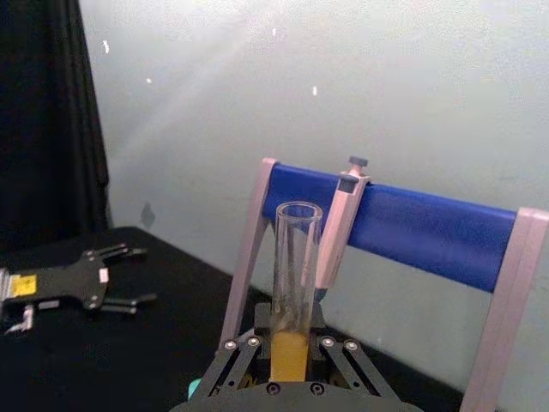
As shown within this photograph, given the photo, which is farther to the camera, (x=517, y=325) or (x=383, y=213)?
(x=383, y=213)

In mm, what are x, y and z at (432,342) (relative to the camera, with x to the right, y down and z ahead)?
(212, 181, 444)

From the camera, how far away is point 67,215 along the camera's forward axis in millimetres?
940

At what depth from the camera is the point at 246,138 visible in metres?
0.589

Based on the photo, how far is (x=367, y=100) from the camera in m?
0.436

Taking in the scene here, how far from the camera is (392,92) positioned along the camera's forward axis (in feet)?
1.356

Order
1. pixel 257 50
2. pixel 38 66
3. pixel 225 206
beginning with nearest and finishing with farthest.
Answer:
pixel 257 50 → pixel 225 206 → pixel 38 66

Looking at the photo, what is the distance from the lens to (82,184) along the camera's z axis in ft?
3.015

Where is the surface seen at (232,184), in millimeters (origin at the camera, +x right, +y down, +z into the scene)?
(-74, -40, 635)

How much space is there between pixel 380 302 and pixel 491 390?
21.9 cm

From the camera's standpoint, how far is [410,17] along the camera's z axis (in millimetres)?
384

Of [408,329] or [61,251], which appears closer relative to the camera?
[408,329]

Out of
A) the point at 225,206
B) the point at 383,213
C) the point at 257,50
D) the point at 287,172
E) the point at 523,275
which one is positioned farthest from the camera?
the point at 225,206

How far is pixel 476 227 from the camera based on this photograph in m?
0.278

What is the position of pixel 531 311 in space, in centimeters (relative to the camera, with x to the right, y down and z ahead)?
(28.2, 11.4, 36.5)

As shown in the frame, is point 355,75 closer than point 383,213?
No

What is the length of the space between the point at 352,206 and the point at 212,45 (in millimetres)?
429

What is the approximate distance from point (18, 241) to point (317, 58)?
0.858 metres

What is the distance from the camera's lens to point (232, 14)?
0.553 metres

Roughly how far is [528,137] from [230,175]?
0.450m

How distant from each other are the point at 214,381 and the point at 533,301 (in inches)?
15.45

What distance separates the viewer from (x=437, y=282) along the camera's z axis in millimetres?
425

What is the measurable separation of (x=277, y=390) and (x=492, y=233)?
24.6 cm
